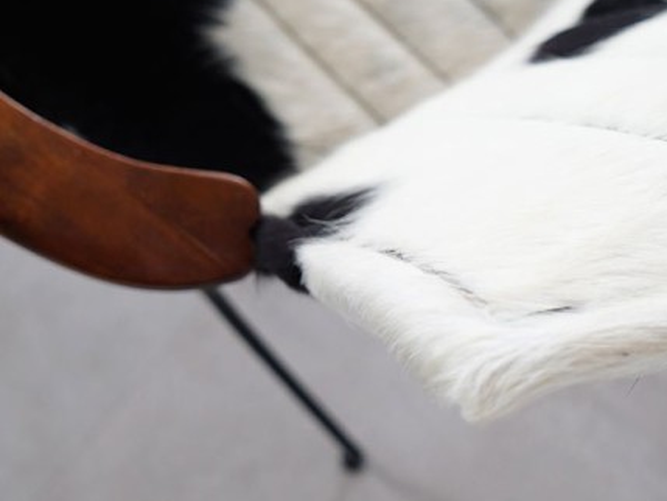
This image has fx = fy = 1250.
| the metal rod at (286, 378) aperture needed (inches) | 0.4 |
